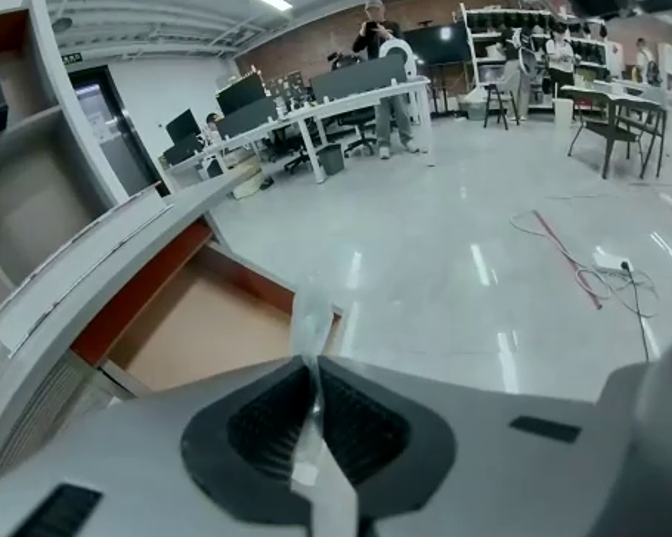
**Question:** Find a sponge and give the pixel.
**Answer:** No sponge in this image.

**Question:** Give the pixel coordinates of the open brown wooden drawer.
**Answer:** x=198, y=344

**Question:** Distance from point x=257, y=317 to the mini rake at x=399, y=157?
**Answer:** Not found.

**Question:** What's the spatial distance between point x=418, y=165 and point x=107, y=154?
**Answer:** 3.71 metres.

